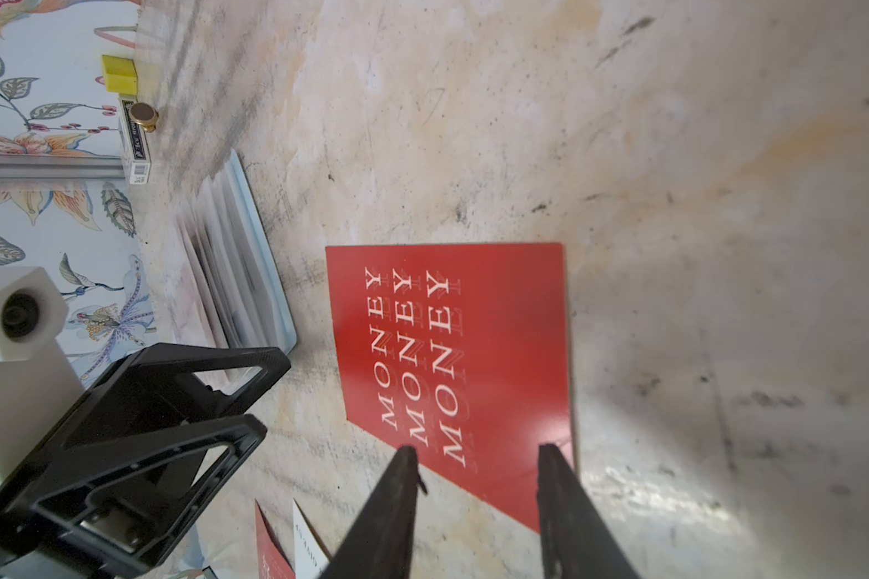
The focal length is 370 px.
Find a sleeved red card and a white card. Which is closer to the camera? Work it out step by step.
Sleeved red card: at (449, 317), depth ≈ 14.3 cm
White card: at (312, 559), depth ≈ 27.4 cm
Comparison: 14.3 < 27.4
Closer: sleeved red card
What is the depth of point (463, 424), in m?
0.14
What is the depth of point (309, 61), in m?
0.19
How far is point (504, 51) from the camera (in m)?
0.11
